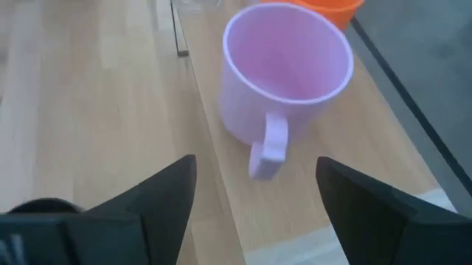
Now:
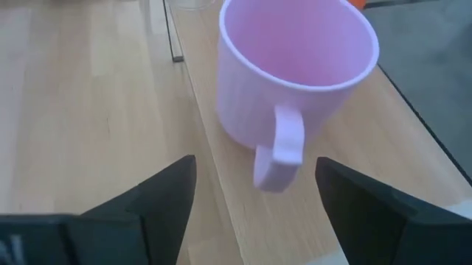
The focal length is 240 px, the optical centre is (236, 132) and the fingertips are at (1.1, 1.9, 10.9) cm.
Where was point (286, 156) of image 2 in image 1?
[273, 155]
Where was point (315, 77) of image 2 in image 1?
[302, 87]
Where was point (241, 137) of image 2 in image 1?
[240, 134]
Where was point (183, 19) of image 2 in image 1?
[189, 23]
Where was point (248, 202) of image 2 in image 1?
[244, 189]
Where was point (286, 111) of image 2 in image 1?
[275, 118]
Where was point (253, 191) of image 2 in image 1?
[249, 181]
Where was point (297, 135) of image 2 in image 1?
[282, 138]
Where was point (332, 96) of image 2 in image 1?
[312, 108]
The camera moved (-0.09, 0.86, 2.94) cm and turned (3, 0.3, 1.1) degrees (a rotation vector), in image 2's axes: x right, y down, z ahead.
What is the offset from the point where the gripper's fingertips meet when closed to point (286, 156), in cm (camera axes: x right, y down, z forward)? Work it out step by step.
Same point in image 1: (273, 155)
Lens distortion: small
Corrected for the turn = (273, 155) rotated by (-3, -0.3, -1.1) degrees = (273, 167)
Shift in x = 273 - 286 = -13 px
Pixels from centre = 273 - 236 = 37 px
Depth = (focal length × move right - pixels from centre × move ahead) / shift = (240 × (-0.09) - 37 × 2.94) / (-13) = (-21.6 - 108.78) / (-13) = -130.38 / (-13) = 10.0 cm
Right of the camera = (x - centre x) × depth / focal length = (286 - 236) × 10.0 / 240 = 2.1 cm
Down from the camera = (y - centre y) × depth / focal length = (156 - 132) × 10.0 / 240 = 1.0 cm
From the fingertips = (right, down, depth) - fingertips = (2.1, 1.0, 10.0) - (1.1, 1.9, 10.9) = (1.0, -0.9, -0.9) cm
Between the fingers? maybe
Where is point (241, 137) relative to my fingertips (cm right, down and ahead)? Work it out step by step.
Same point in image 1: (240, 134)
Lens distortion: small
Corrected for the turn = (240, 134) rotated by (-3, -0.3, -1.1) degrees = (239, 147)
Shift in y = 147 - 137 = 10 px
Pixels from centre = 147 - 132 = 15 px
Depth = (focal length × move down - pixels from centre × move ahead) / shift = (240 × 0.86 - 15 × 2.94) / 10 = (206.4 - 44.1) / 10 = 162.3 / 10 = 16.2 cm
Right of the camera = (x - centre x) × depth / focal length = (241 - 236) × 16.2 / 240 = 0.3 cm
Down from the camera = (y - centre y) × depth / focal length = (137 - 132) × 16.2 / 240 = 0.3 cm
From the fingertips = (right, down, depth) - fingertips = (0.3, 0.3, 16.2) - (1.1, 1.9, 10.9) = (-0.8, -1.6, 5.3) cm
Between the fingers? no
